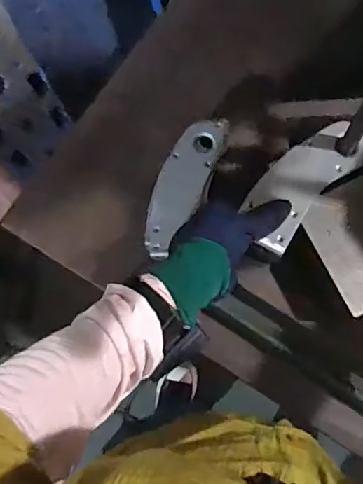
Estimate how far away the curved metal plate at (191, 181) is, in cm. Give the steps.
Endpoints: (208, 120), (151, 259)
True span ≈ 18.7 cm
Span in the image = √((208 − 151)² + (259 − 120)²) = 150 px
Focal length ≈ 490 px
Depth = focal length × true span ÷ span in the image = 490 × 18.7 ÷ 150 = 61.1 cm
